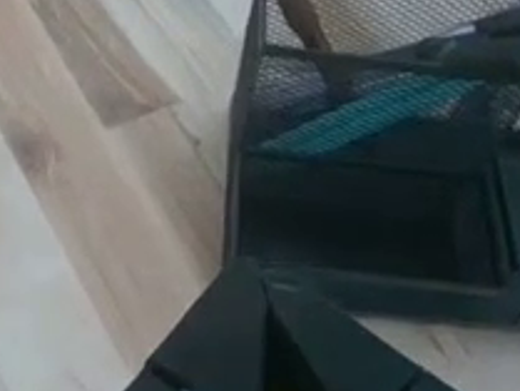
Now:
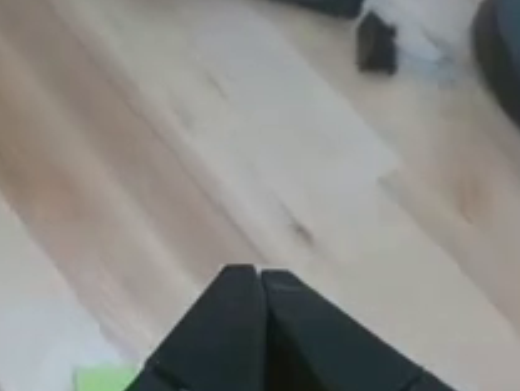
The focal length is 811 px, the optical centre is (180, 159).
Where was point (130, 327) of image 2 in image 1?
out of view
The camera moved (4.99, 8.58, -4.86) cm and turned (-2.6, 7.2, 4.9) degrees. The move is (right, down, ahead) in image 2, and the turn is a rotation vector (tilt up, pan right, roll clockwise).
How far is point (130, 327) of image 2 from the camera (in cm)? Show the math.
Same point in image 1: out of view, so can't triangulate
Estimated depth ≈ 31.9 cm
